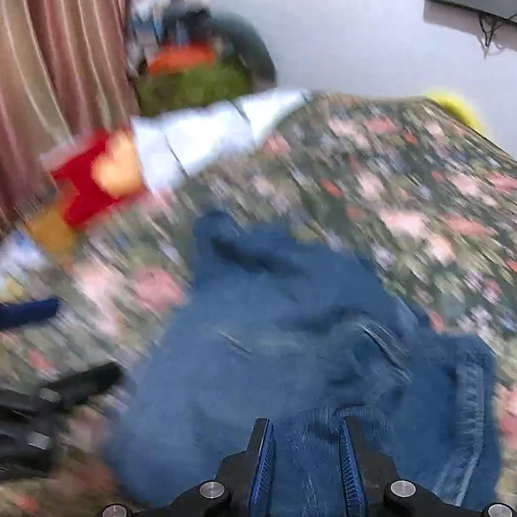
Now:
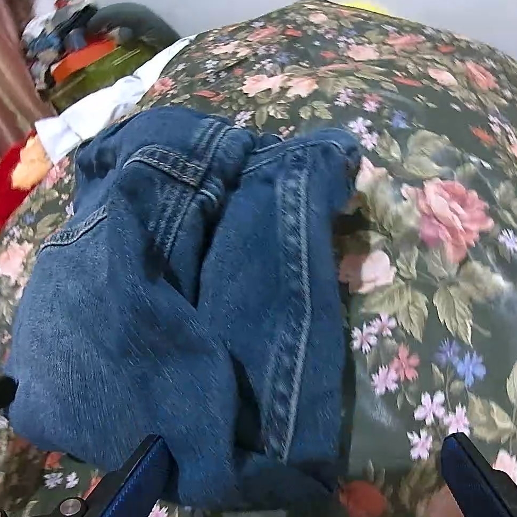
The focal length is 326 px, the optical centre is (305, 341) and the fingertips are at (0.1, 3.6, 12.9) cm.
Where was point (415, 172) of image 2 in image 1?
[509, 373]
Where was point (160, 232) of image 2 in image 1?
[370, 398]
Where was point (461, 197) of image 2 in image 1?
out of view
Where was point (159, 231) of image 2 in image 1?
[369, 397]
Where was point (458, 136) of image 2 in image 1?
out of view
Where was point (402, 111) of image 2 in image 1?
[512, 309]
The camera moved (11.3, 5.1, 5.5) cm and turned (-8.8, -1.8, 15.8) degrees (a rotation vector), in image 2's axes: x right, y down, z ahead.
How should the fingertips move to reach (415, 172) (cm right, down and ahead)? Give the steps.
In image 1: (509, 373)
Lens distortion: too large to triangulate
Estimated depth ≈ 18.2 cm
Right of the camera ≈ 7.2 cm
Down from the camera ≈ -11.0 cm
From the fingertips = (right, down, depth) - fingertips = (7.2, -11.0, 18.2) - (0.1, 3.6, 12.9) = (7.1, -14.6, 5.3) cm
Between the fingers? no
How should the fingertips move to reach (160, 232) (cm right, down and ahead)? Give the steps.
In image 1: (370, 398)
Lens distortion: too large to triangulate
Estimated depth ≈ 13.7 cm
Right of the camera ≈ -6.8 cm
Down from the camera ≈ -5.1 cm
From the fingertips = (right, down, depth) - fingertips = (-6.8, -5.1, 13.7) - (0.1, 3.6, 12.9) = (-6.9, -8.7, 0.8) cm
Between the fingers? no
